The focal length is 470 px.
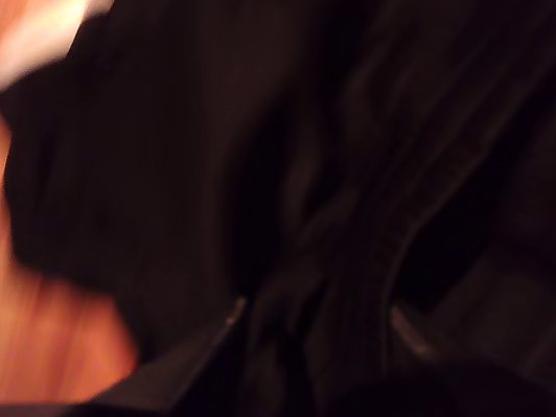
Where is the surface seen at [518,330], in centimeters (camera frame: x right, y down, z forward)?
(9.2, 4.7, 17.6)

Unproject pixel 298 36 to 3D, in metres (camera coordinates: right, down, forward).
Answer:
(0.010, -0.084, 0.231)

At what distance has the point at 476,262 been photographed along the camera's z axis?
7.38 inches

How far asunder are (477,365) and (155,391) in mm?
60

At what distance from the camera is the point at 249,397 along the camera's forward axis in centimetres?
21.7

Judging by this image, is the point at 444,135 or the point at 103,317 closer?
the point at 444,135

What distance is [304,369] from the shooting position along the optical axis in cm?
21.5

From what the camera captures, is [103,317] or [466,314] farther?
[103,317]

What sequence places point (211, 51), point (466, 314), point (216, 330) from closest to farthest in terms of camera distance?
point (216, 330)
point (466, 314)
point (211, 51)

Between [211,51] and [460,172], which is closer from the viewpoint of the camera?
[460,172]

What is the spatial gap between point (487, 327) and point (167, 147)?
0.607 feet

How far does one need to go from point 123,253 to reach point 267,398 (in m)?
0.12

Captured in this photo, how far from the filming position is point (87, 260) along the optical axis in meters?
0.28

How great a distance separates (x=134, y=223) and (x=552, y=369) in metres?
0.21

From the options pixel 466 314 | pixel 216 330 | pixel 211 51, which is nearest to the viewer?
pixel 216 330

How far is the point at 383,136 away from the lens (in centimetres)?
21.3

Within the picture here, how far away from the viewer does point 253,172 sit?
9.38 inches

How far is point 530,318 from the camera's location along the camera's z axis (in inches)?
6.89

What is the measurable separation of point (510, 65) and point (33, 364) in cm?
32.0

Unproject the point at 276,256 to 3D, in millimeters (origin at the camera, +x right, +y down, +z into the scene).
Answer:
(-1, 23, 229)

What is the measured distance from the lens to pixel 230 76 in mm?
251

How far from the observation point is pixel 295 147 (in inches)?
9.06

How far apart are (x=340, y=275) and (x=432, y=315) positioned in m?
0.04
